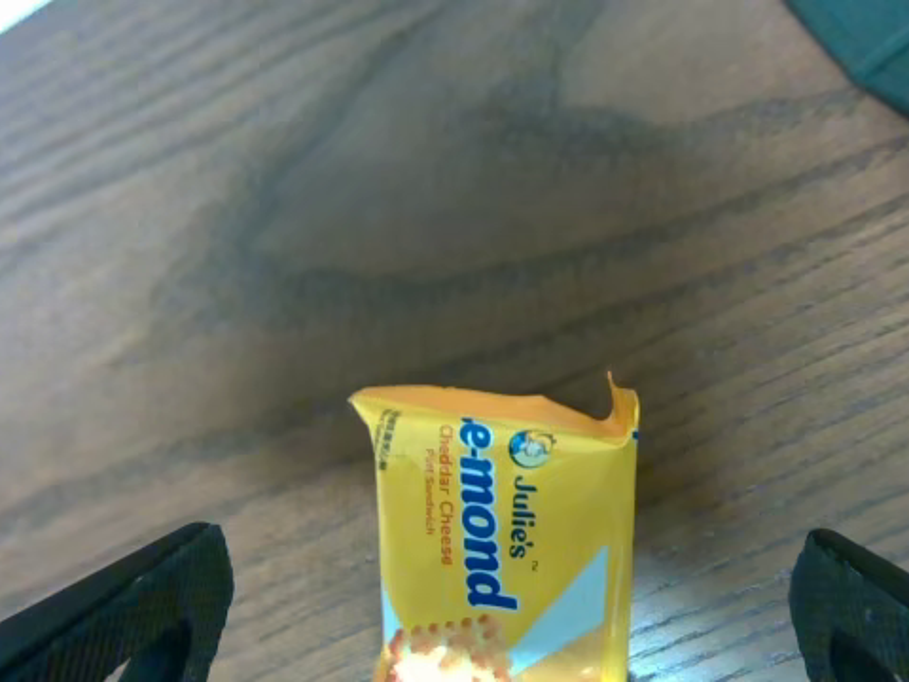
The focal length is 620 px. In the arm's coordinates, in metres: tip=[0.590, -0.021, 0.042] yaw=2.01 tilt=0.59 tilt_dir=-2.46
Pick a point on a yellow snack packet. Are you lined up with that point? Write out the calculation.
Yellow snack packet: pixel (504, 470)
Spot straight below the gripper: (513, 542)
Gap right in the picture ≈ -0.002 m
Gap up in the picture ≈ 0.013 m
Picture right, in the arm's axes = (cos(yaw), sin(yaw)) = (cos(2.01), sin(2.01)) = (-0.425, 0.905)
Picture up, in the arm's axes = (-sin(yaw), cos(yaw)) = (-0.905, -0.425)
Move = gap right × picture right + gap up × picture up = -0.002 × (-0.425, 0.905) + 0.013 × (-0.905, -0.425) = (-0.011, -0.007) m
Goal = tip + move = (0.590, -0.021) + (-0.011, -0.007) = (0.579, -0.028) m
Distance to move = √((-0.011)² + (-0.007)²) = 0.013 m
Lined up (within 0.02 m)? 0.013 < 0.02, so yes
